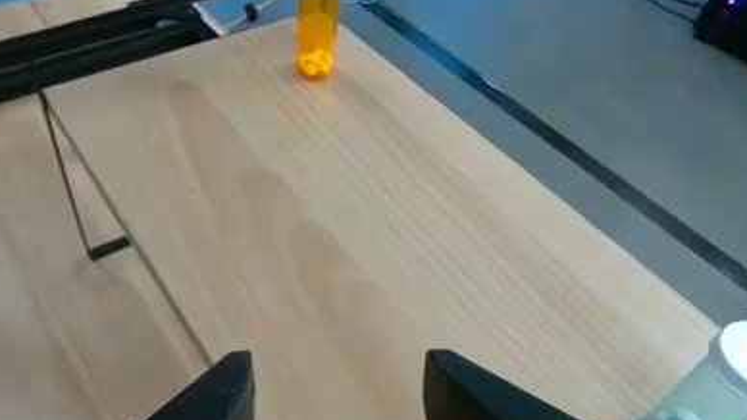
Q: Would the camera flash's light be weaker by the time it reached the orange bottle located at (x=320, y=18) than at the teal bottle located at (x=730, y=393)?
A: yes
Q: Suppose a light puff of air blows the orange bottle located at (x=320, y=18) slightly toward the camera's left. Do the orange bottle located at (x=320, y=18) and the teal bottle located at (x=730, y=393) end up closer together or further apart?
A: further apart
Q: Under the convention that brightness falls off with distance from the lens in a depth image, which object shows up more dimly, the teal bottle located at (x=730, y=393) or the orange bottle located at (x=320, y=18)?
A: the orange bottle
Q: If a robot misplaced the orange bottle located at (x=320, y=18) onto the teal bottle located at (x=730, y=393)'s location, which direction in the image fixes it, right or left?
A: left
